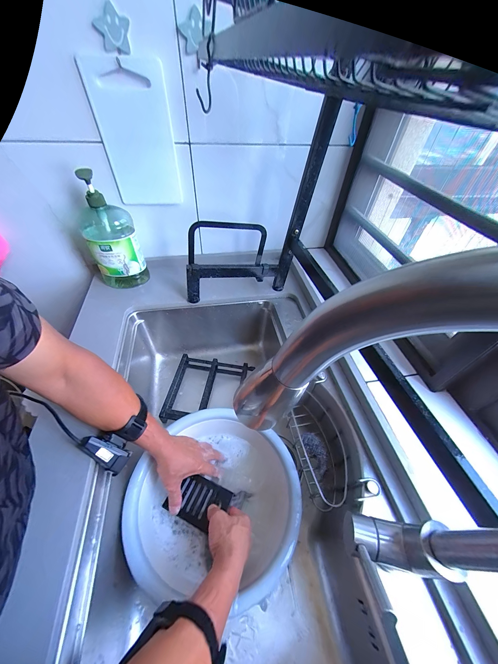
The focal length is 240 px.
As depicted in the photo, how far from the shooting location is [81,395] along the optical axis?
1.127 feet

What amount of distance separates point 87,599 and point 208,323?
0.561 meters

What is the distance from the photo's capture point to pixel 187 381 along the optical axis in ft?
2.367

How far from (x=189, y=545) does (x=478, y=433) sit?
1.834 ft

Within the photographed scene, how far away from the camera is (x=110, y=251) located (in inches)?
23.04

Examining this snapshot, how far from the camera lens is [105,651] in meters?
0.336

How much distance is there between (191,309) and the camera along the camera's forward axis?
663 millimetres

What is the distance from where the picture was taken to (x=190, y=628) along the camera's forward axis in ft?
0.831

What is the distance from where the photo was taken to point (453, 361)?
436 millimetres

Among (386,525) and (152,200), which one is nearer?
(386,525)

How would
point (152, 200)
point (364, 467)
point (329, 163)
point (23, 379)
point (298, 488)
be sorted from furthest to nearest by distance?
point (329, 163), point (152, 200), point (298, 488), point (364, 467), point (23, 379)

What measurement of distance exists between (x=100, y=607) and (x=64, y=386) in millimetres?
331

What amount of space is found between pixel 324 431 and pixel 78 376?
487 mm

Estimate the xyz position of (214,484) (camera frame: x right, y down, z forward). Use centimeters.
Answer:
(-7.2, 32.2, 50.5)

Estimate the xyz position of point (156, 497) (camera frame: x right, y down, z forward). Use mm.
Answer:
(-189, 339, 492)

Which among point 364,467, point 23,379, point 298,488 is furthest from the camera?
point 298,488

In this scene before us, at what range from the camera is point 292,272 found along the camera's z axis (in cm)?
69.2

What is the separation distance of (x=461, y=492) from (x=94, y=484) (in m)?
0.495

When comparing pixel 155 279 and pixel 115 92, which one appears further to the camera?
pixel 155 279

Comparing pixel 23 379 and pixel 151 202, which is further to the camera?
pixel 151 202

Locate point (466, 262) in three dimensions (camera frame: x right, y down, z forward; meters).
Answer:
(0.074, -0.024, 0.081)

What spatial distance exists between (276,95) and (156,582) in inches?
36.95

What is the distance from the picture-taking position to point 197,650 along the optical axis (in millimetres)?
237
